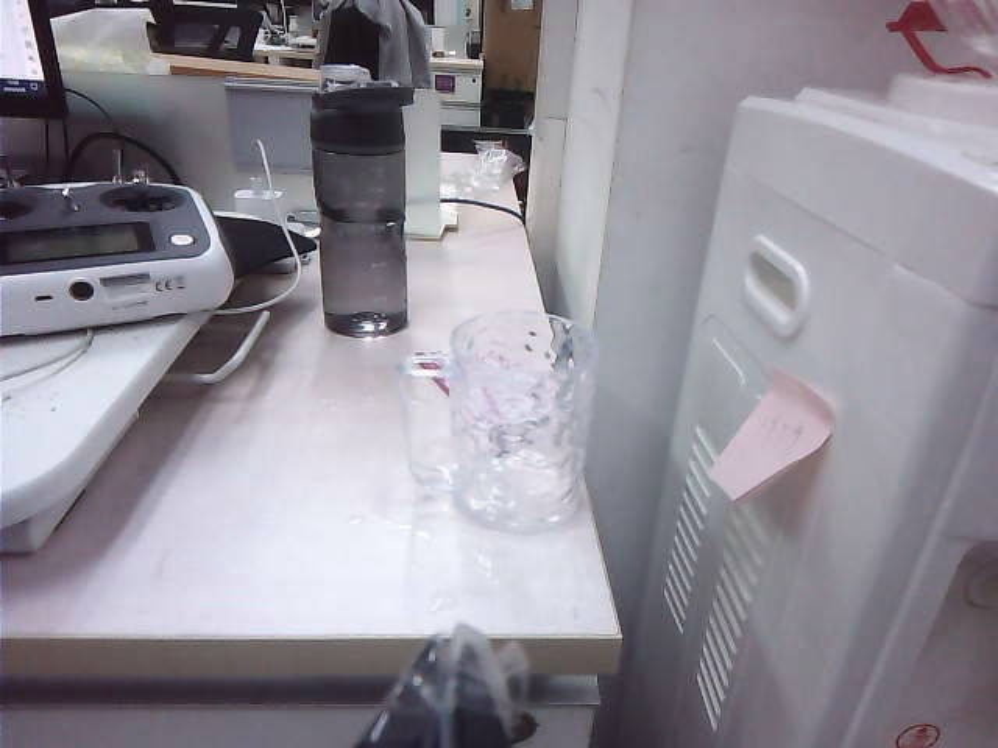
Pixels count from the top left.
In the camera's view, should the gripper head left or right to get from the plastic mug at (515, 418) to the dark bottle at (360, 204)? Format: JSON
Answer: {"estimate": "left"}
If the plastic mug at (515, 418) were spun around to face directly toward the dark bottle at (360, 204), which side of the picture would it be facing, left or right? Format: JSON
Answer: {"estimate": "left"}
